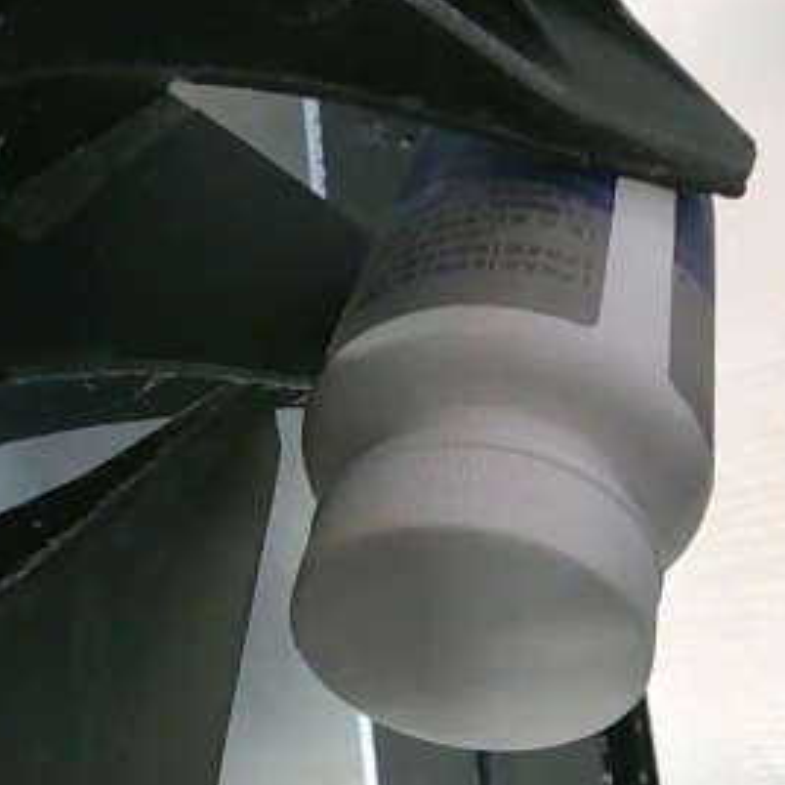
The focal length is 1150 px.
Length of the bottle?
0.071 m.
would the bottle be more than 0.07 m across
No.
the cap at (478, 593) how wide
0.036 m.
